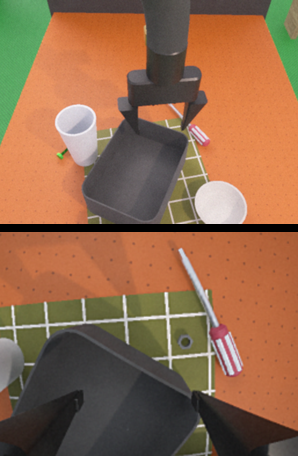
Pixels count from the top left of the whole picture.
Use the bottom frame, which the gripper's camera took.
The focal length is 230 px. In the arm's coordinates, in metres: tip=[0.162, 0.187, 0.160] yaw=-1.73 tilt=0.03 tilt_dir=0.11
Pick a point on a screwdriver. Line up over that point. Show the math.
Screwdriver: pixel (217, 331)
Where the gripper would land: (138, 372)
Offset right in the picture ≈ 0.071 m
Offset up in the picture ≈ 0.041 m
Picture right, in the arm's axes = (cos(yaw), sin(yaw)) = (cos(-1.73), sin(-1.73)) = (-0.159, -0.987)
Picture up, in the arm's axes = (-sin(yaw), cos(yaw)) = (0.987, -0.159)
Move = offset right × picture right + offset up × picture up = 0.071 × (-0.159, -0.987) + 0.041 × (0.987, -0.159) = (0.029, -0.077) m
New position = tip + move = (0.162, 0.187) + (0.029, -0.077) = (0.191, 0.110) m
Distance to move = √(0.029² + (-0.077)²) = 0.082 m
Lined up before the move (within 0.02 m)? 0.082 ≥ 0.02, so no
